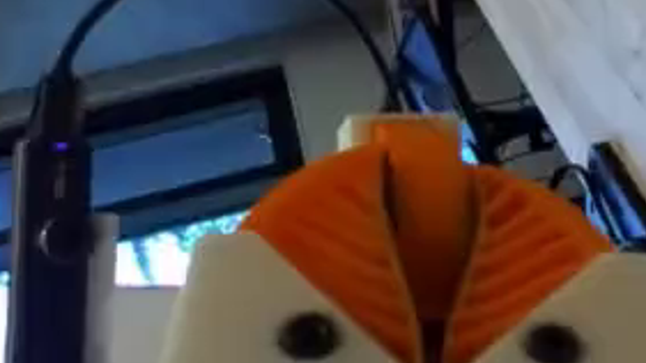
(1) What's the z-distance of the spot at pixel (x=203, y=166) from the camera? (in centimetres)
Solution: 373 centimeters from the camera.
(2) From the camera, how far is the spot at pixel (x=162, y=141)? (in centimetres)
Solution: It's 382 centimeters away.
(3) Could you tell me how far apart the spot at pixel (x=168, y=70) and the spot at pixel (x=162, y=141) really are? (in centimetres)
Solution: ~34 centimeters
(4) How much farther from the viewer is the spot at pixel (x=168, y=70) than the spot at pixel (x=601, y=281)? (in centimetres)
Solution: Depth difference is 378 centimeters.
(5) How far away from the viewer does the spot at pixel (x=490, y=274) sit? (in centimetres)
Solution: Maybe 14 centimeters.
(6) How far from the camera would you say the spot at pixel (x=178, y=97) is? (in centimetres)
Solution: Looks like 394 centimeters.
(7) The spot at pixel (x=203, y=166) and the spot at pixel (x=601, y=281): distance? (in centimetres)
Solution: My estimate is 365 centimeters.
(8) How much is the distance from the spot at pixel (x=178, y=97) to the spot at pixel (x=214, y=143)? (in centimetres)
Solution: Best guess: 33 centimeters.
